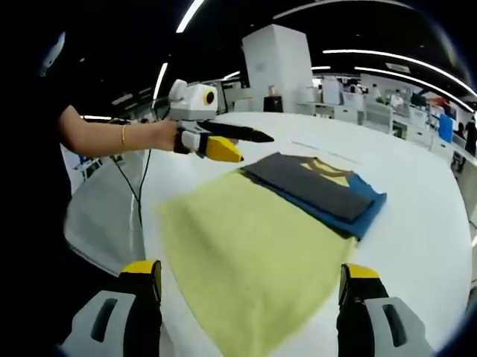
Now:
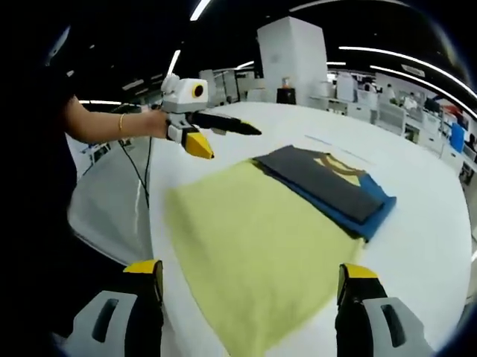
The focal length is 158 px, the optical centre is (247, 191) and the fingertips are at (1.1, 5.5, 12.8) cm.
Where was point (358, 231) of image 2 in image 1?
[349, 231]
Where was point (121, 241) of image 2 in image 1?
[115, 254]
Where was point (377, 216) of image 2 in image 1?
[367, 215]
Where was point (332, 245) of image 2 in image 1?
[323, 246]
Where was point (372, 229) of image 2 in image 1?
[363, 227]
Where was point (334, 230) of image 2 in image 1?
[324, 232]
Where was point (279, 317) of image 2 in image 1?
[277, 321]
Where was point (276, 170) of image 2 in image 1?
[264, 178]
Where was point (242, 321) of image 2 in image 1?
[239, 327]
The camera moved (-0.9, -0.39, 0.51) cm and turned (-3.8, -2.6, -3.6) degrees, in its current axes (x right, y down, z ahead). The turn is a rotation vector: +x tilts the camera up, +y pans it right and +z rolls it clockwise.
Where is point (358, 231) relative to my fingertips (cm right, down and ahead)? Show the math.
In image 1: (349, 231)
Lens distortion: too large to triangulate
Depth ≈ 19.4 cm
Right of the camera ≈ 17.2 cm
Down from the camera ≈ 6.2 cm
From the fingertips = (right, down, depth) − fingertips = (17.2, 6.2, 19.4) − (1.1, 5.5, 12.8) = (16.1, 0.7, 6.6) cm
Between the fingers? no
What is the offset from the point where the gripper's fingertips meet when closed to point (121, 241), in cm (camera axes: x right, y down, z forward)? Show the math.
In image 1: (115, 254)
Lens distortion: too large to triangulate
Depth ≈ 19.0 cm
Right of the camera ≈ -20.8 cm
Down from the camera ≈ 8.3 cm
From the fingertips = (right, down, depth) − fingertips = (-20.8, 8.3, 19.0) − (1.1, 5.5, 12.8) = (-21.9, 2.8, 6.2) cm
Between the fingers? no
